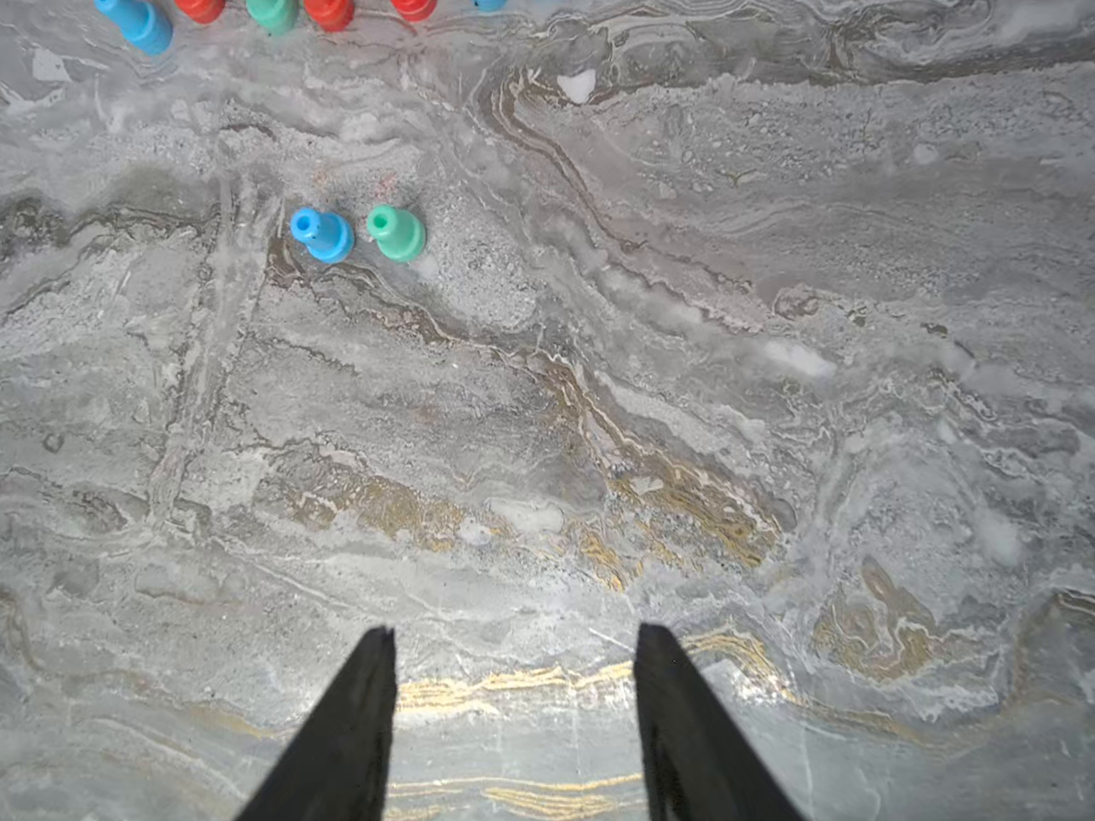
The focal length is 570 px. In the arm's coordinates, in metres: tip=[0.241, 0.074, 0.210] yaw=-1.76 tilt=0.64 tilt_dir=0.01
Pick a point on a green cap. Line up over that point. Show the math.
Green cap: at (269, 0)
Where the gripper would land: (583, 512)
Error right in the image ≈ -0.178 m
Error up in the image ≈ 0.270 m
Image right, in the arm's axes = (cos(yaw), sin(yaw)) = (cos(-1.76), sin(-1.76)) = (-0.188, -0.982)
Image up, in the arm's axes = (-sin(yaw), cos(yaw)) = (0.982, -0.188)
Move = error right × image right + error up × image up = -0.178 × (-0.188, -0.982) + 0.270 × (0.982, -0.188) = (0.299, 0.124) m
Goal = tip + move = (0.241, 0.074) + (0.299, 0.124) = (0.540, 0.198) m
Distance to move = √(0.299² + 0.124²) = 0.324 m
Lined up before the move (within 0.02 m)? 0.324 ≥ 0.02, so no
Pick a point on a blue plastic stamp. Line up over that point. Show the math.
Blue plastic stamp: at (144, 25)
Where the gripper would land: (583, 512)
Error right in the image ≈ -0.264 m
Error up in the image ≈ 0.267 m
Image right, in the arm's axes = (cos(yaw), sin(yaw)) = (cos(-1.76), sin(-1.76)) = (-0.188, -0.982)
Image up, in the arm's axes = (-sin(yaw), cos(yaw)) = (0.982, -0.188)
Move = error right × image right + error up × image up = -0.264 × (-0.188, -0.982) + 0.267 × (0.982, -0.188) = (0.312, 0.209) m
Goal = tip + move = (0.241, 0.074) + (0.312, 0.209) = (0.553, 0.283) m
Distance to move = √(0.312² + 0.209²) = 0.376 m
Lined up before the move (within 0.02 m)? 0.376 ≥ 0.02, so no
